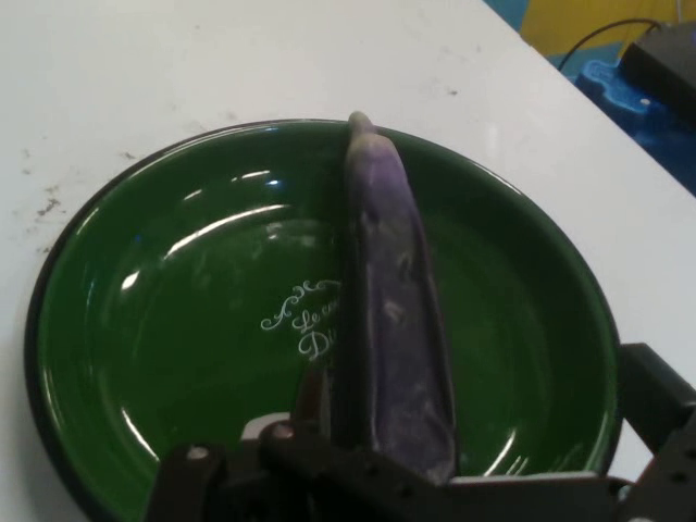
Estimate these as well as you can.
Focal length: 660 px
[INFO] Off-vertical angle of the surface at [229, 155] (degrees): 42 deg
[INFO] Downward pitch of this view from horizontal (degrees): 48 deg
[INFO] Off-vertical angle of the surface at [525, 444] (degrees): 53 deg
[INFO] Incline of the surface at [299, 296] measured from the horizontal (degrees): 1 deg
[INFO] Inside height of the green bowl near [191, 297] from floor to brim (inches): 1.1 inches
